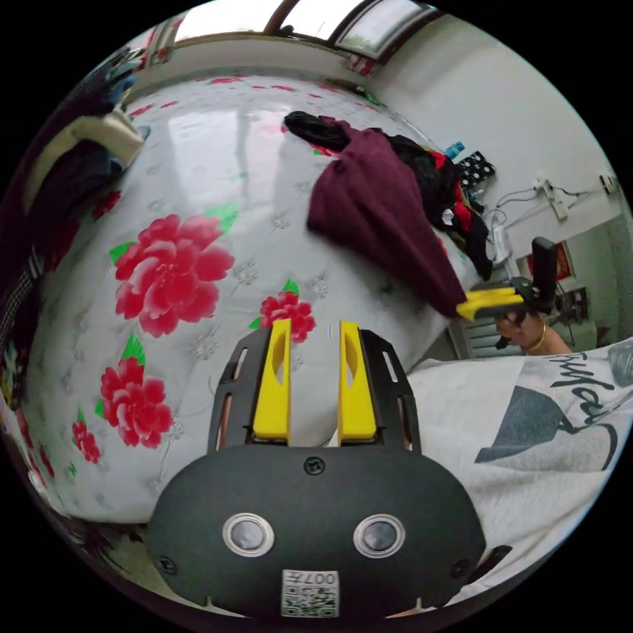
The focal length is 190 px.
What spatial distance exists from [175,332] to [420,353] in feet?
1.669

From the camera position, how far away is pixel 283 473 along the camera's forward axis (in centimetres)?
4.4

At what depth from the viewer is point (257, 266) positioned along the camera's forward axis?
30.5cm

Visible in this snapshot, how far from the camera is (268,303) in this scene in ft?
0.983

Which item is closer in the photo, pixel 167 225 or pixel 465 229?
pixel 167 225

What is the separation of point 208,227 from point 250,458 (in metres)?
0.370

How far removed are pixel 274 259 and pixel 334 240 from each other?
0.140m

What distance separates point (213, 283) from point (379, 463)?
31.5 cm

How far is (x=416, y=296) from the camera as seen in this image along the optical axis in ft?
1.419

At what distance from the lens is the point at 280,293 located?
31.1 cm

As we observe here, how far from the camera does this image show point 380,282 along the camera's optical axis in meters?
0.396

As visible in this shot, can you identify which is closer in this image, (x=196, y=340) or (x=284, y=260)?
(x=196, y=340)

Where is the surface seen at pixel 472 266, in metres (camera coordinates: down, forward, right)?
(-0.250, 0.638, 0.689)

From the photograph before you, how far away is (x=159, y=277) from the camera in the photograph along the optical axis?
0.240 m

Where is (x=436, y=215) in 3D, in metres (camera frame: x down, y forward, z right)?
(-0.407, 0.560, 0.455)

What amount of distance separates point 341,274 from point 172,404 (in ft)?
1.244

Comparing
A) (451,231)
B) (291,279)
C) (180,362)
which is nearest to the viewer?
(180,362)

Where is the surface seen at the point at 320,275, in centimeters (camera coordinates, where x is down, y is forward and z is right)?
(-8.7, 34.5, 0.5)

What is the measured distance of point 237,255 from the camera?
296 millimetres

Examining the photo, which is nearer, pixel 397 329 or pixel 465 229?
pixel 397 329

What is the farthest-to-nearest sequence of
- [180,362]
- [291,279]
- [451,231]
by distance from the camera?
1. [451,231]
2. [291,279]
3. [180,362]

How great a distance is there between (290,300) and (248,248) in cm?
12.3

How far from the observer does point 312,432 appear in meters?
0.282
